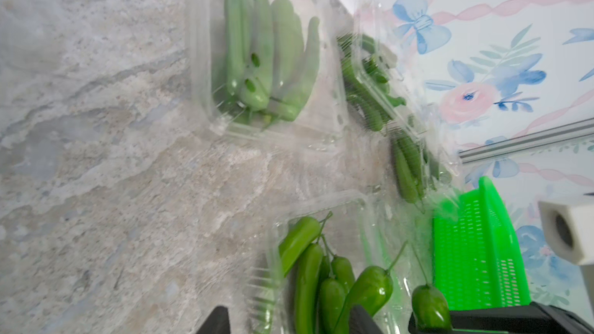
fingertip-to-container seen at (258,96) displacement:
left 0.02 m, then up 0.06 m, then forward 0.09 m
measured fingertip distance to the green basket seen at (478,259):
0.43 m
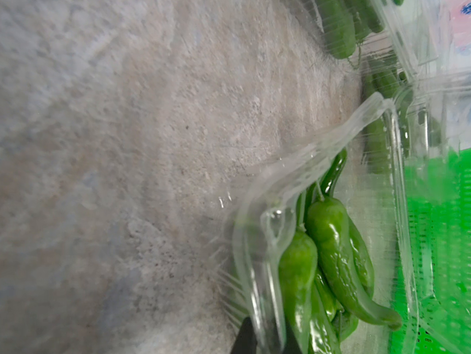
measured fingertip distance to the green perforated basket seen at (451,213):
0.31 m
